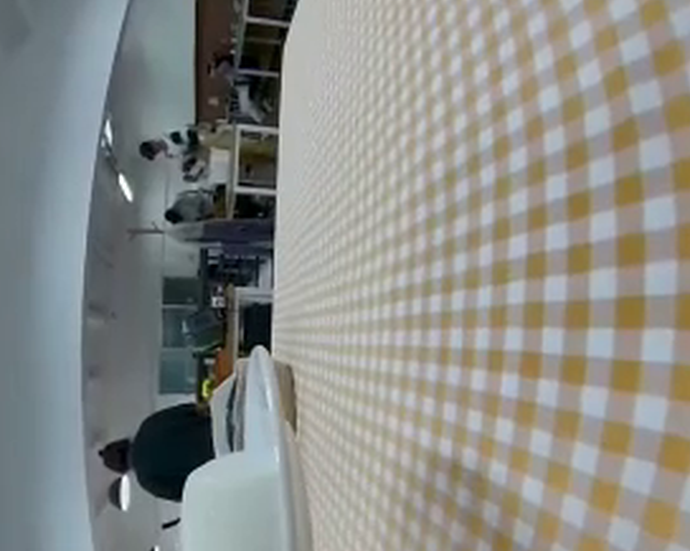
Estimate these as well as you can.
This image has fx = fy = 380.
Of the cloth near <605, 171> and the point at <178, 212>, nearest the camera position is the cloth near <605, 171>.
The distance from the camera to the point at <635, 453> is 0.1 meters.
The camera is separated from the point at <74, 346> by 2.9 meters.
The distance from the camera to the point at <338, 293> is 0.4 meters.
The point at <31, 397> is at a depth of 2.6 meters.
